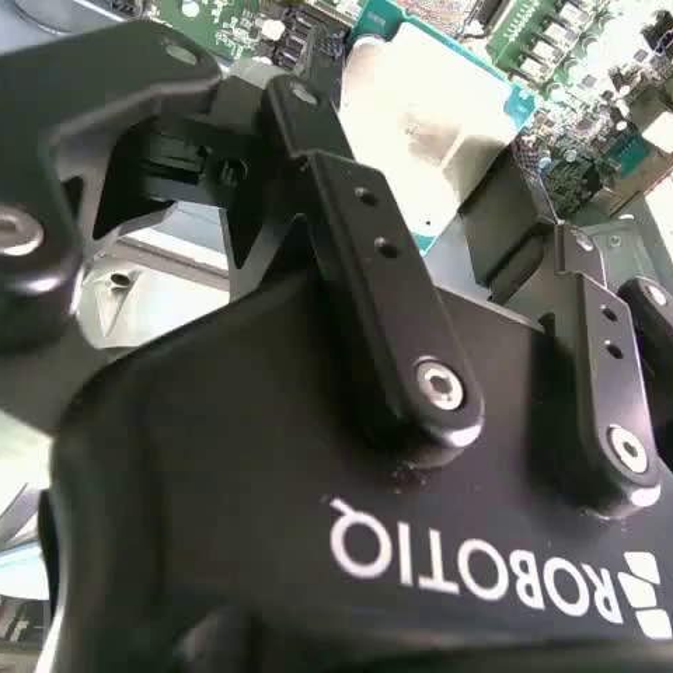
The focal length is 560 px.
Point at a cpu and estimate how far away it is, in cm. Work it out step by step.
Location: (425, 118)
Endpoints: (345, 68), (482, 172)
Apparent size = sqrt((482 - 345)^2 + (172 - 68)^2) = 172 px
Actual size: about 5.0 cm
Depth = focal length * actual size / apparent size = 560 * 5.0 / 172 = 16.3 cm
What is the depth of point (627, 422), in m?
0.085
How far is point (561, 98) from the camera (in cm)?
31.4
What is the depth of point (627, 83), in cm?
30.7
